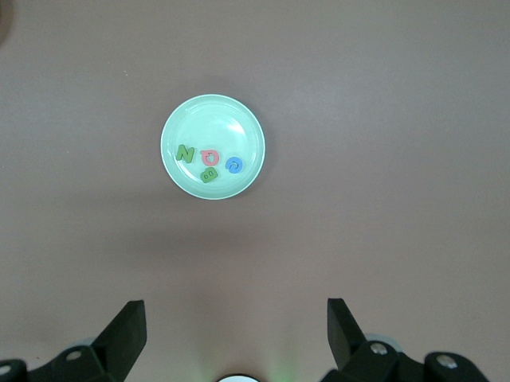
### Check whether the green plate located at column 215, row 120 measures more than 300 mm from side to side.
No.

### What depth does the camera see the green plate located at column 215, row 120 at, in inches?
23.5

